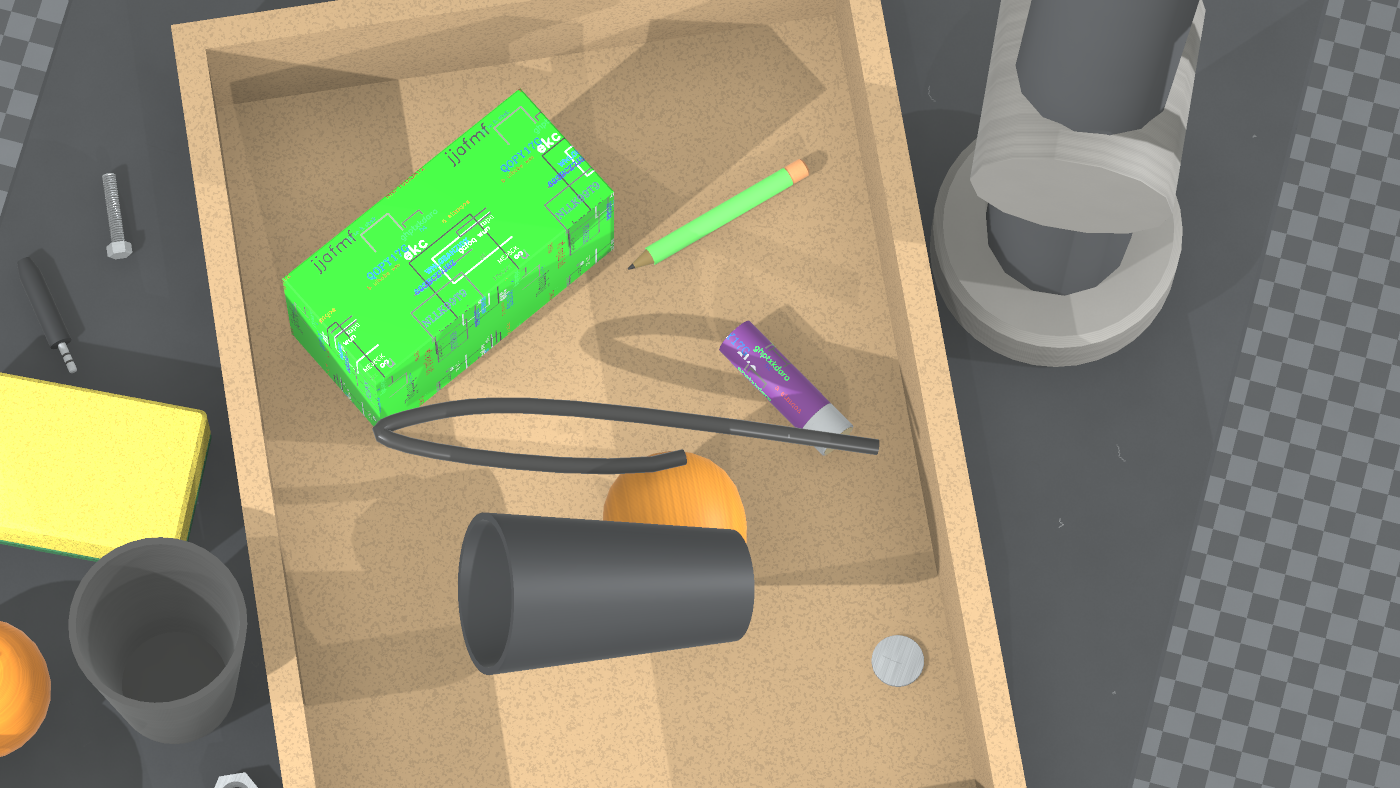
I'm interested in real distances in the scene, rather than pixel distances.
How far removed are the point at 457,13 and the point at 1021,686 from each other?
374 mm

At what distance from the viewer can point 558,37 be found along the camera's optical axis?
2.56 metres

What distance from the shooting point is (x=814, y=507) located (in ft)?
8.26

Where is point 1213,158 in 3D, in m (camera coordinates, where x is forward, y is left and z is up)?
(2.571, -0.224, 0.103)

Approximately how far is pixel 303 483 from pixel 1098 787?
1.190 feet

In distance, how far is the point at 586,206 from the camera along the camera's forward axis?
2475mm

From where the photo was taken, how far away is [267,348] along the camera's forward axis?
2.54 meters

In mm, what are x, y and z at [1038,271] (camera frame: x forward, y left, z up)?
(2489, -143, 52)

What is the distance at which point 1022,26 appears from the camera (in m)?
2.35

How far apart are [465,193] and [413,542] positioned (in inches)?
6.04

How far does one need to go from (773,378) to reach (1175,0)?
386mm

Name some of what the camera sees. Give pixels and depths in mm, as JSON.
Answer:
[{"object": "cup", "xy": [161, 636], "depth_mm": 2496}, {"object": "pen", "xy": [722, 214], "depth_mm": 2548}]

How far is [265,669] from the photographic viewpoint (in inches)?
98.29

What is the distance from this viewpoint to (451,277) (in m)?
2.46

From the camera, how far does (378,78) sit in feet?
8.42
